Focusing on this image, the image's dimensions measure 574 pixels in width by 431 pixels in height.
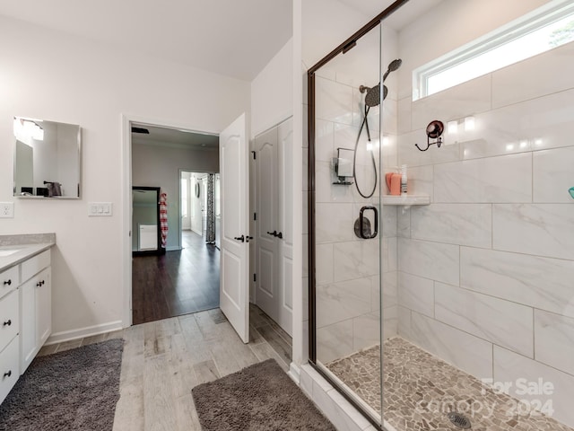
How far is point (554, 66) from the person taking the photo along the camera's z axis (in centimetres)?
134

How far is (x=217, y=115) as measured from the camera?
112 inches

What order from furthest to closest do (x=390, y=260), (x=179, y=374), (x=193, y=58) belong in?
1. (x=193, y=58)
2. (x=390, y=260)
3. (x=179, y=374)

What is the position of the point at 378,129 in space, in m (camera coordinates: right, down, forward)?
(0.67, -0.62, 1.82)

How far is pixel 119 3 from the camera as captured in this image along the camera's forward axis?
1.88 m

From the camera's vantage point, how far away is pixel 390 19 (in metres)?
1.66

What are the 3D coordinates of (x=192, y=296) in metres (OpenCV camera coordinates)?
(-1.23, 1.05, 3.24)

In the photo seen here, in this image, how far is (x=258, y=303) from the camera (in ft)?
9.68

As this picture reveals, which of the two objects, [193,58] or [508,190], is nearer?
[508,190]

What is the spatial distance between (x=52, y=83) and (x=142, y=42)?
84cm

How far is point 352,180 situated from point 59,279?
265 cm

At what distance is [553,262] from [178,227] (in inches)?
257

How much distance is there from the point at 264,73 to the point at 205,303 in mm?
2753

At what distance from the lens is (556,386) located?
53.7 inches

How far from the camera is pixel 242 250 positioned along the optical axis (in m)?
2.21

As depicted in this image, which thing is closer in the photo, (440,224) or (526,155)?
(526,155)

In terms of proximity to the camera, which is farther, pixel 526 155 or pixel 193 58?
pixel 193 58

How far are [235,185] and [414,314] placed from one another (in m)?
1.93

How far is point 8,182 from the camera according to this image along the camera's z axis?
2029 millimetres

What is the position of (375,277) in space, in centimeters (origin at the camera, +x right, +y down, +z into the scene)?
(67, 47, 190)

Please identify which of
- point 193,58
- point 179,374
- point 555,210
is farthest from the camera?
point 193,58

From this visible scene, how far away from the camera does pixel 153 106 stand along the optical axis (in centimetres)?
253

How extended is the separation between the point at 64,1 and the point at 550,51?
3.21 m
